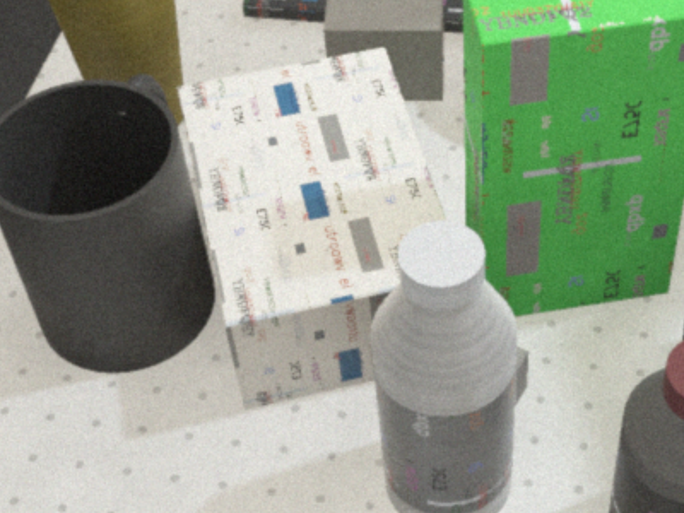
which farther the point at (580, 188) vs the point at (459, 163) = The point at (459, 163)
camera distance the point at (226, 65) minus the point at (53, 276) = 18.2 cm
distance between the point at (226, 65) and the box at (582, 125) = 27.9 cm
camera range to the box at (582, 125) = 53.8 cm
